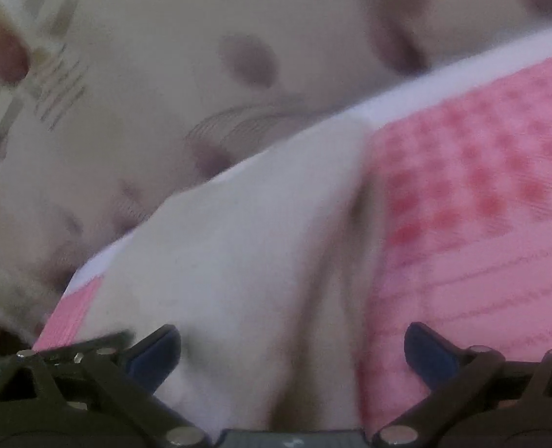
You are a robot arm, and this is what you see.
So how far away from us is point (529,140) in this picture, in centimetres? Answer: around 18.0 centimetres
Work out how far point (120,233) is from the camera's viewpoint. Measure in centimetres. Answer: around 63.7 centimetres
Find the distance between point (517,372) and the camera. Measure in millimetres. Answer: around 67 millimetres
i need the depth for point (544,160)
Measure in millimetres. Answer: around 163 millimetres
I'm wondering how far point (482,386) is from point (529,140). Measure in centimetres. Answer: around 18.6 centimetres
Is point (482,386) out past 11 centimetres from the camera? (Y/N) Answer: N
